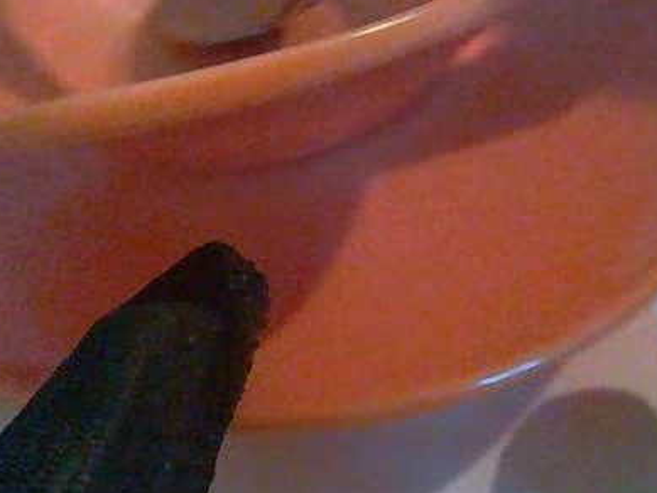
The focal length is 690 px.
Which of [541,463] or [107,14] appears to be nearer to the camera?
[541,463]

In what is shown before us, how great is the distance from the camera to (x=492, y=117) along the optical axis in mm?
133

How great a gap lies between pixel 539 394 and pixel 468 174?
0.138ft

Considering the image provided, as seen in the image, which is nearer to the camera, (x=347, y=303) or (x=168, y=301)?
(x=168, y=301)

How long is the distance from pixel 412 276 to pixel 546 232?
0.024 metres

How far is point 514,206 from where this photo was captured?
119mm

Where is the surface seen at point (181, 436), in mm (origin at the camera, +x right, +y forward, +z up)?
(-16, 77, -21)

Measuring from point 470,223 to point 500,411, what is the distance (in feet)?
0.108

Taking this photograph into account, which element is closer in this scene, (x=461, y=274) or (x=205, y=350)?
(x=205, y=350)

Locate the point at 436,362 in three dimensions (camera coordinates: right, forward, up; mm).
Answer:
(17, 106, -18)

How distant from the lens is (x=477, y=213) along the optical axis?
0.121 metres

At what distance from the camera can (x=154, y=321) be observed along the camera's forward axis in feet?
0.255

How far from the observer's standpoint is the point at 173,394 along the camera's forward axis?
7.6 centimetres

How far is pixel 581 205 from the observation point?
112mm

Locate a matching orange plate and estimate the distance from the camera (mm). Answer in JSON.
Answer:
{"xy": [575, 196], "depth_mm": 113}

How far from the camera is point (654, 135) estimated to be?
0.110 metres

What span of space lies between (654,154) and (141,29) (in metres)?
0.117

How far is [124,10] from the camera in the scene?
165mm
